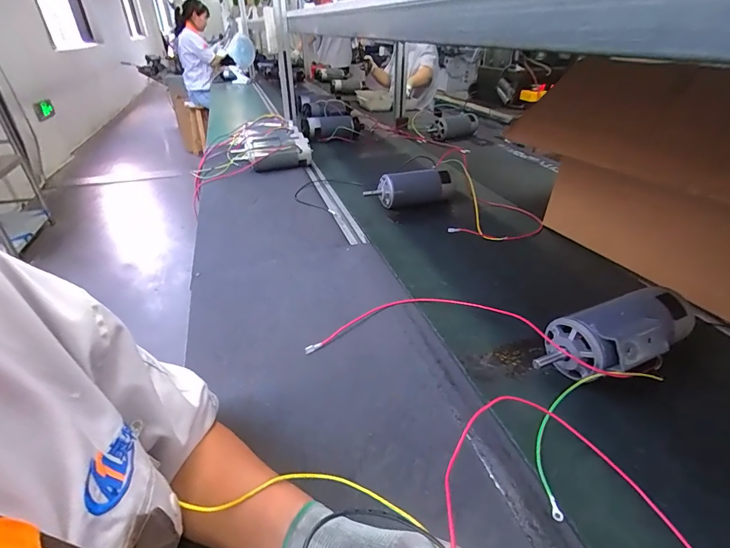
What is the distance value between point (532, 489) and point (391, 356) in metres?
0.221

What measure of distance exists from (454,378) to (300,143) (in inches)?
38.10

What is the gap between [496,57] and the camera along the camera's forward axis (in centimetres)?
152.8

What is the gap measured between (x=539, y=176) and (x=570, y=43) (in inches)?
45.78

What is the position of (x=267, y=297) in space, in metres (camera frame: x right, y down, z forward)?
(-0.165, 0.040, 0.639)

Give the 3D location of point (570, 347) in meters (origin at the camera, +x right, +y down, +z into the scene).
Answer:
(0.254, 0.090, 0.467)

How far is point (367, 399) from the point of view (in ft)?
1.523

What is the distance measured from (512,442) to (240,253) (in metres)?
0.591

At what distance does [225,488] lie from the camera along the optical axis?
293mm

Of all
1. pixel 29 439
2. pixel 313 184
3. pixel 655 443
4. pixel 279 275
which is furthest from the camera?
pixel 313 184

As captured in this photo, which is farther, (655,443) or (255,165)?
(255,165)

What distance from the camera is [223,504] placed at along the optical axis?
28.1cm

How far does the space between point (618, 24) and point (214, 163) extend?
4.135 feet

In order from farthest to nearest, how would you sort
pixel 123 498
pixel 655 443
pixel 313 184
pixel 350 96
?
1. pixel 350 96
2. pixel 313 184
3. pixel 655 443
4. pixel 123 498

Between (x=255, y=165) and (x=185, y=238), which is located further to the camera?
(x=185, y=238)

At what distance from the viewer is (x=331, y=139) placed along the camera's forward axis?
1.496 metres

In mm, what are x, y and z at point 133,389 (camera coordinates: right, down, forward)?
(-149, 74, 244)

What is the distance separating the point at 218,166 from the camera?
4.123ft

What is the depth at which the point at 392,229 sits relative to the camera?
2.896ft

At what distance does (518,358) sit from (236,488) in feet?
1.276

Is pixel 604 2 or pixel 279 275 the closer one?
pixel 604 2

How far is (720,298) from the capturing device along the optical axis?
0.721m

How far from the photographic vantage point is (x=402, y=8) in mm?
485
